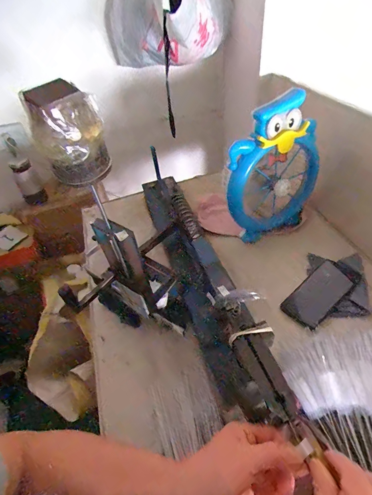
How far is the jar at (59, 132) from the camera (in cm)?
27.6
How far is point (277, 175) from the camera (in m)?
0.585
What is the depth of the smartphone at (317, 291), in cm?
56.7
